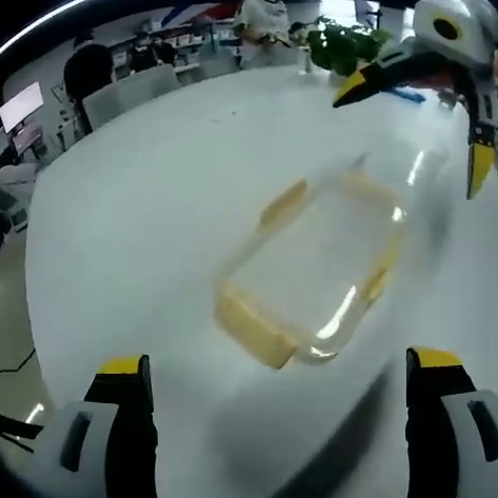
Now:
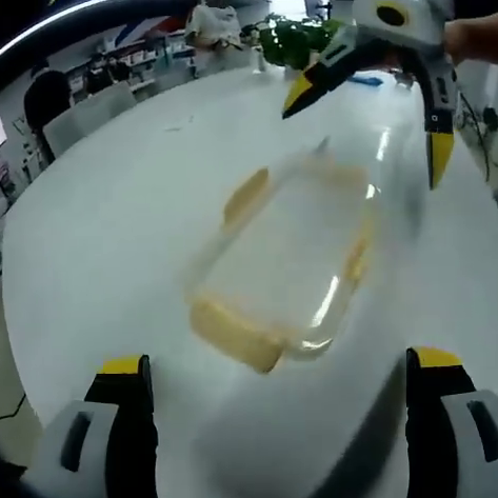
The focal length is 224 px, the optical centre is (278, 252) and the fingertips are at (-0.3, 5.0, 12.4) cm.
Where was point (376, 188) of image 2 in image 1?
[403, 212]
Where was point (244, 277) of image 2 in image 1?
[270, 281]
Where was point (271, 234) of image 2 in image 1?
[301, 243]
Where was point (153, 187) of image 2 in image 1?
[191, 178]
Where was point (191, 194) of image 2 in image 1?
[229, 191]
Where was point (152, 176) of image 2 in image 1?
[191, 166]
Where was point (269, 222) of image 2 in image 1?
[300, 231]
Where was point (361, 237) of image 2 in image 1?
[383, 258]
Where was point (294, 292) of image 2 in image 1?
[312, 301]
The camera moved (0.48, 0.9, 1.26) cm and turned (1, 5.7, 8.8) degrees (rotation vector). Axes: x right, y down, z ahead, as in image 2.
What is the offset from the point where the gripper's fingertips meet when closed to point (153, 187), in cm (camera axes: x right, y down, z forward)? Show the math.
Match in image 1: (191, 178)
Lens distortion: too large to triangulate
Depth by eye ~ 23.1 cm
Right of the camera ~ -15.1 cm
Down from the camera ~ -7.7 cm
From the fingertips = (right, down, depth) - fingertips = (-15.1, -7.7, 23.1) - (-0.3, 5.0, 12.4) = (-14.8, -12.7, 10.7) cm
Between the fingers? no
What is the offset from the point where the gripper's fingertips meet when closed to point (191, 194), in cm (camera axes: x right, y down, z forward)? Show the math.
Match in image 1: (229, 191)
Lens distortion: too large to triangulate
Depth by eye ~ 21.7 cm
Right of the camera ~ -9.2 cm
Down from the camera ~ -6.1 cm
From the fingertips = (right, down, depth) - fingertips = (-9.2, -6.1, 21.7) - (-0.3, 5.0, 12.4) = (-8.9, -11.1, 9.3) cm
Between the fingers? no
